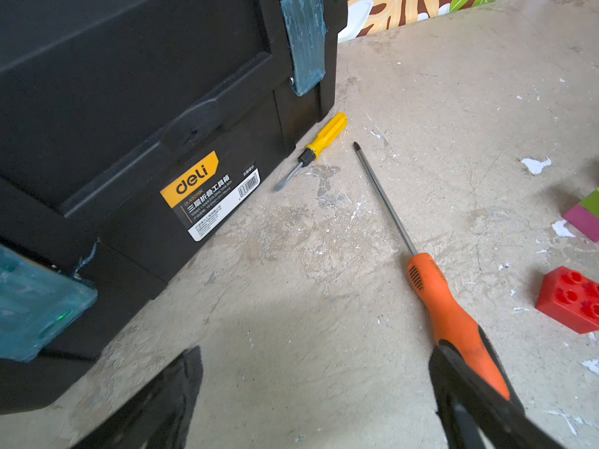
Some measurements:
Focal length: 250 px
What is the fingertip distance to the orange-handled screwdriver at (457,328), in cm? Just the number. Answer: 12
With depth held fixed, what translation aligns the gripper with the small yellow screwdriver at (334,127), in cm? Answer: right: 2, then up: 5
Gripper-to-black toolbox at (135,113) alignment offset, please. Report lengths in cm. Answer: left: 10, then up: 7
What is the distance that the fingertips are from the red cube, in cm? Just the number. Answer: 20
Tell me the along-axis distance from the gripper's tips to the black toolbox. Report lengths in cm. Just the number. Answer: 9
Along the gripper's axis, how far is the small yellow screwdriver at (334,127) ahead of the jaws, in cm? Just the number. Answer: 25
